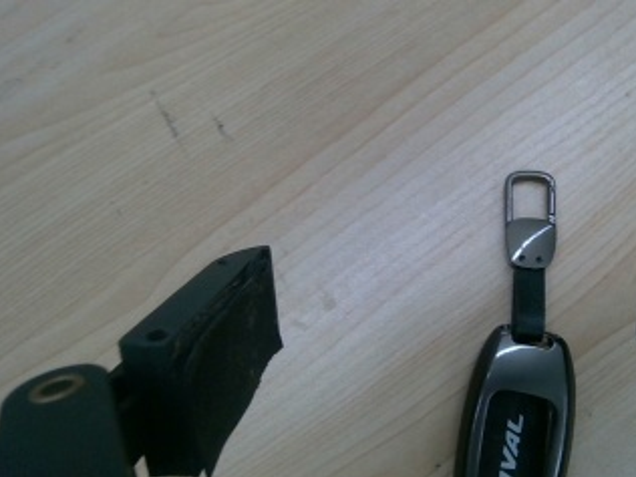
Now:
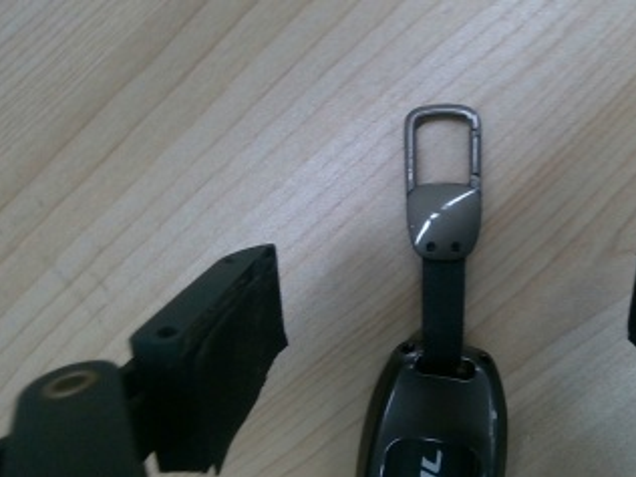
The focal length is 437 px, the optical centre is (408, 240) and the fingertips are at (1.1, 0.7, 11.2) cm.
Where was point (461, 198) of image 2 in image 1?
[543, 228]
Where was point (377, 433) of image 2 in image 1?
[481, 387]
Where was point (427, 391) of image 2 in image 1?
[519, 356]
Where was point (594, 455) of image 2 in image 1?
out of view
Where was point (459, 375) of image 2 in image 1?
[543, 345]
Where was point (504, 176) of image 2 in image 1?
[569, 219]
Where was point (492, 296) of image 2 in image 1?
[561, 301]
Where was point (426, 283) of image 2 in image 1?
[517, 286]
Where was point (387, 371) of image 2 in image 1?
[489, 342]
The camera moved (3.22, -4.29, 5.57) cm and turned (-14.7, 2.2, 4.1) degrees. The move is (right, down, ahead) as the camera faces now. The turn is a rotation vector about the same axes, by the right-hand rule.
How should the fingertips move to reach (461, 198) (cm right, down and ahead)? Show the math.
In image 1: (543, 228)
Lens distortion: small
With the camera's turn undone = (543, 228) rotated by (14.7, -2.2, -4.1) degrees = (525, 104)
Disparity in y = 104 - 198 = -94 px
Pixels from centre = 104 - 240 = -136 px
Depth = (focal length * move down - pixels from centre * move ahead) / disparity = (437 * (-4.29) - (-136) * 5.57) / (-94) = (-1874.73 - (-757.52)) / (-94) = -1117.21 / (-94) = 11.9 cm
Right of the camera = (x - centre x) * depth / focal length = (461 - 408) * 11.9 / 437 = 1.4 cm
Down from the camera = (y - centre y) * depth / focal length = (198 - 240) * 11.9 / 437 = -1.1 cm
Offset = (right, down, depth) - fingertips = (1.4, -1.1, 11.9) - (1.1, 0.7, 11.2) = (0.3, -1.8, 0.7) cm
Between the fingers? maybe
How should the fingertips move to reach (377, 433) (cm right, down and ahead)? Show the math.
In image 1: (481, 387)
Lens distortion: small
With the camera's turn undone = (481, 387) rotated by (14.7, -2.2, -4.1) degrees = (467, 265)
Disparity in y = 265 - 433 = -168 px
Pixels from centre = 265 - 240 = 25 px
Depth = (focal length * move down - pixels from centre * move ahead) / disparity = (437 * (-4.29) - 25 * 5.57) / (-168) = (-1874.73 - 139.25) / (-168) = -2013.98 / (-168) = 12.0 cm
Right of the camera = (x - centre x) * depth / focal length = (377 - 408) * 12.0 / 437 = -0.9 cm
Down from the camera = (y - centre y) * depth / focal length = (433 - 240) * 12.0 / 437 = 5.3 cm
Offset = (right, down, depth) - fingertips = (-0.9, 5.3, 12.0) - (1.1, 0.7, 11.2) = (-2.0, 4.6, 0.8) cm
Between the fingers? no
